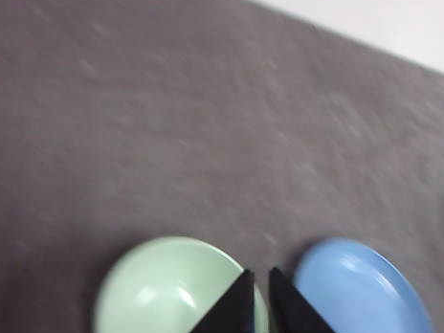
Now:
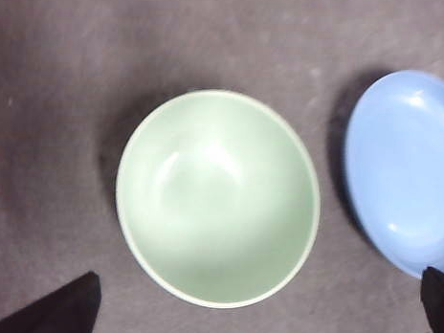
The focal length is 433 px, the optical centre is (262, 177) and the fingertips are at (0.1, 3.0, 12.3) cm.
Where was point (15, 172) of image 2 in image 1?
[14, 301]
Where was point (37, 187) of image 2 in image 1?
[29, 314]
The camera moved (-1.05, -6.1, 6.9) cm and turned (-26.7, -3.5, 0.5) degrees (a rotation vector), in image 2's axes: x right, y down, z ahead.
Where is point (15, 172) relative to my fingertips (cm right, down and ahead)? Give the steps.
In image 1: (14, 301)
Lens distortion: small
Without the rotation = (14, 301) rotated by (26.7, 3.5, -0.5) degrees = (53, 96)
Disparity in y = 96 − 172 = -76 px
Pixels from centre = 96 − 177 = -81 px
Depth = (focal length × move down − pixels from centre × move ahead) ÷ disparity = (433 × (-6.1) − (-81) × 6.9) ÷ (-76) = (-2641.3 − (-558.9)) ÷ (-76) = -2082.4 ÷ (-76) = 27.4 cm
Right of the camera = (x − centre x) × depth ÷ focal length = (15 − 262) × 27.4 ÷ 433 = -15.6 cm
Down from the camera = (y − centre y) × depth ÷ focal length = (172 − 177) × 27.4 ÷ 433 = -0.3 cm
From the fingertips = (right, down, depth) − fingertips = (-15.6, -0.3, 27.4) − (0.1, 3.0, 12.3) = (-15.7, -3.3, 15.1) cm
Would closing now pinch that exact spot? no
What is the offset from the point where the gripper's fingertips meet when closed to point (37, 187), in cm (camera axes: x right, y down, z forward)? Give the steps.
In image 1: (29, 314)
Lens distortion: small
Without the rotation = (29, 314) rotated by (26.7, 3.5, -0.5) degrees = (70, 108)
Disparity in y = 108 − 187 = -79 px
Pixels from centre = 108 − 177 = -69 px
Depth = (focal length × move down − pixels from centre × move ahead) ÷ disparity = (433 × (-6.1) − (-69) × 6.9) ÷ (-79) = (-2641.3 − (-476.1)) ÷ (-79) = -2165.2 ÷ (-79) = 27.4 cm
Right of the camera = (x − centre x) × depth ÷ focal length = (37 − 262) × 27.4 ÷ 433 = -14.2 cm
Down from the camera = (y − centre y) × depth ÷ focal length = (187 − 177) × 27.4 ÷ 433 = 0.6 cm
From the fingertips = (right, down, depth) − fingertips = (-14.2, 0.6, 27.4) − (0.1, 3.0, 12.3) = (-14.3, -2.4, 15.1) cm
Would closing now pinch that exact spot? no
